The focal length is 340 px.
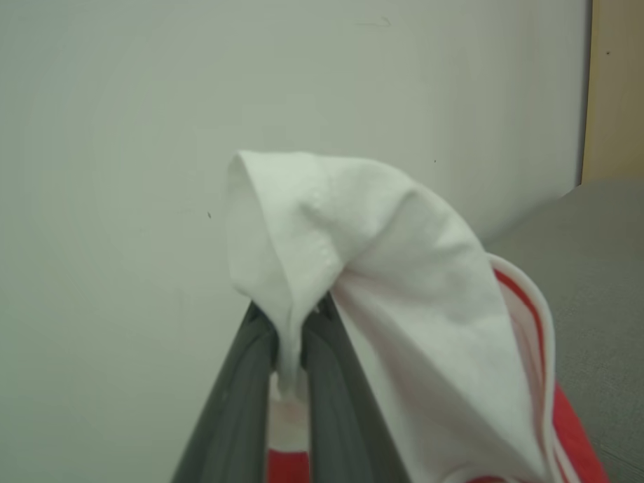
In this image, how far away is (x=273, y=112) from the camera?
1.857 ft

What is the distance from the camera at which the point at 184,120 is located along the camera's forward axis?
1.561 feet

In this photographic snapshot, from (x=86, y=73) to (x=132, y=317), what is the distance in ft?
1.075

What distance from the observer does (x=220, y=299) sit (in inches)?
22.17

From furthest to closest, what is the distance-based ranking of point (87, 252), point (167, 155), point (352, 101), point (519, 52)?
point (519, 52) > point (352, 101) > point (167, 155) > point (87, 252)

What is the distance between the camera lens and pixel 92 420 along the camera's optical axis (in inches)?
17.87

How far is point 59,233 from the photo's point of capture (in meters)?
0.398

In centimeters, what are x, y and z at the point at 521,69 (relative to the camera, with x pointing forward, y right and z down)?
(87.3, 48.1, -41.7)

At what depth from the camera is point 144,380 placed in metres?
0.497

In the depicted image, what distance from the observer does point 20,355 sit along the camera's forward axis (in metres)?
0.385

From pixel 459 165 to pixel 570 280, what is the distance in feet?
1.028

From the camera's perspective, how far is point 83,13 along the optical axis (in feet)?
1.220

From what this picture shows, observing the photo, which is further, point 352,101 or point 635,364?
point 352,101

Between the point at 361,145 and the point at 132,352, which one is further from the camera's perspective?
the point at 361,145

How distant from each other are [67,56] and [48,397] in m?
0.439

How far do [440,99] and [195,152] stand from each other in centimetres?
54.4

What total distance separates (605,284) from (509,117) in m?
0.458

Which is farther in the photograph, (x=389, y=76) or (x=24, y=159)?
(x=389, y=76)

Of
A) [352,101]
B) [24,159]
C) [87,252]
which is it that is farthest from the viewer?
[352,101]

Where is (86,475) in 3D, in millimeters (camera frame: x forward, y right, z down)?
(457, -357, 358)

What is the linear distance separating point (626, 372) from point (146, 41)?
2.452 feet

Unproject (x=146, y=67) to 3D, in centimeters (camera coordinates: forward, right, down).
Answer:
(43.0, -22.7, -22.8)

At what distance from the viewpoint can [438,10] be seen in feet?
2.286
